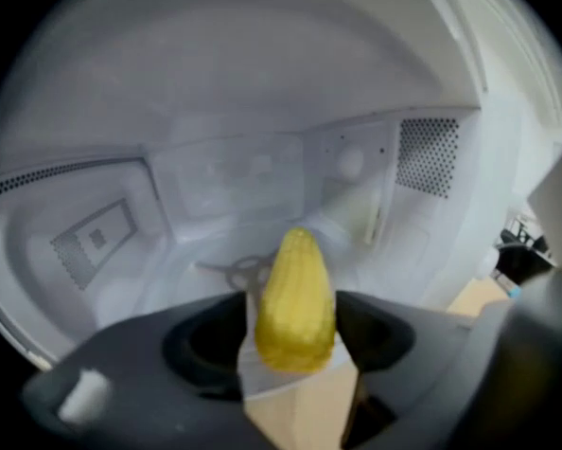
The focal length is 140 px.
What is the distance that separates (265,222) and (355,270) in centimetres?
17.7

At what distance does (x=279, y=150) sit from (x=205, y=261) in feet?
0.707

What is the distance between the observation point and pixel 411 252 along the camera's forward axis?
102 millimetres

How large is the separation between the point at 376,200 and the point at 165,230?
318 millimetres

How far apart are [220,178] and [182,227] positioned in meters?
0.118

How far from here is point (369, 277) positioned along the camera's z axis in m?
0.142

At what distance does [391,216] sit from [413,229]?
0.026 meters

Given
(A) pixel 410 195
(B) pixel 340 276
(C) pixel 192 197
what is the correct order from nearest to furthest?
1. (A) pixel 410 195
2. (B) pixel 340 276
3. (C) pixel 192 197

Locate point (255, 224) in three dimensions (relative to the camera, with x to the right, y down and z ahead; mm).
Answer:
(-48, -2, 269)

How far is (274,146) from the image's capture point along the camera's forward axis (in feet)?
0.728

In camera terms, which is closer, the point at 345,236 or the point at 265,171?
the point at 345,236

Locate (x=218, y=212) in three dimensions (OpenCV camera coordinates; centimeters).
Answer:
(-11.3, -2.2, 24.6)

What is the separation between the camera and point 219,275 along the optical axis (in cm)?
17.7

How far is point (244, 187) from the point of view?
24.0 cm

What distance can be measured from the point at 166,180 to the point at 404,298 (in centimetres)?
36.1

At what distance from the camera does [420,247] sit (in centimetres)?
9.3

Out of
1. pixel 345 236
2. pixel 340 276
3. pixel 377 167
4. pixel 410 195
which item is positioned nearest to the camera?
pixel 410 195

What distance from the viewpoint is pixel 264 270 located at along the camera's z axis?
0.588 feet

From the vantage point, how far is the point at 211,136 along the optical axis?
0.187 metres

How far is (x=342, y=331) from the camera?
7.5 centimetres

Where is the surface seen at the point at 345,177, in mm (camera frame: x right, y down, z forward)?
(84, -62, 170)

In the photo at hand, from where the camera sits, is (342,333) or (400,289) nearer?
(342,333)

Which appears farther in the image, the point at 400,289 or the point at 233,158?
the point at 233,158
